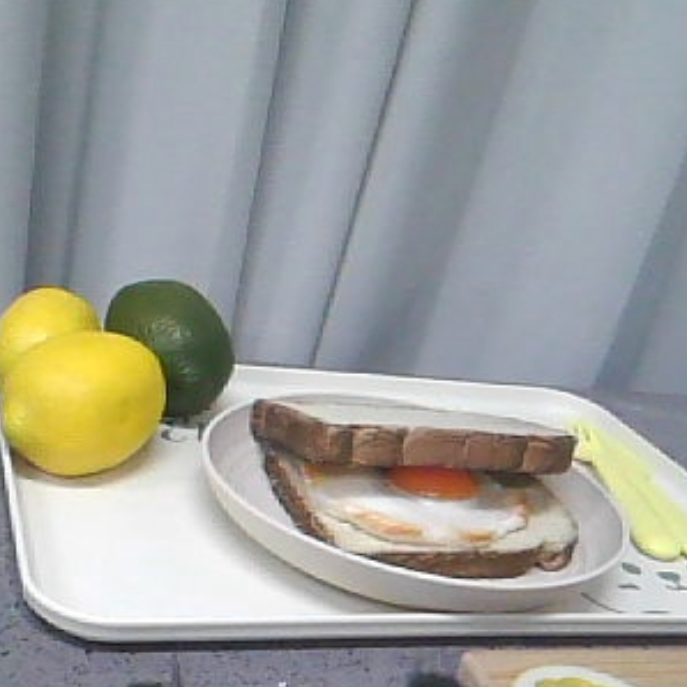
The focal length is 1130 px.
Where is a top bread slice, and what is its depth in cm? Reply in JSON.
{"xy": [323, 429], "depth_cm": 48.1}
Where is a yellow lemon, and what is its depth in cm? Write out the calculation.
Location: (84, 399)
Edges: (1, 404), (162, 404)
Size in the image = 162 − 1 = 161 px
True size ≈ 7.4 cm
Distance = focal length × true size ÷ size in the image = 1130 × 7.4 ÷ 161 = 51.9 cm
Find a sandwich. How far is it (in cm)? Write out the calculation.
Location: (416, 487)
Edges: (264, 467), (566, 508)
Size in the image = √((566 − 264)² + (508 − 467)²) = 305 px
True size ≈ 14.5 cm
Distance = focal length × true size ÷ size in the image = 1130 × 14.5 ÷ 305 = 53.7 cm
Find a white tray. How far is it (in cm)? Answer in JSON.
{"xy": [130, 552], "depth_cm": 47.2}
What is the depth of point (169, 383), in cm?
57.3
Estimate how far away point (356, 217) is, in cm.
71.2
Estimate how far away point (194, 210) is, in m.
0.672
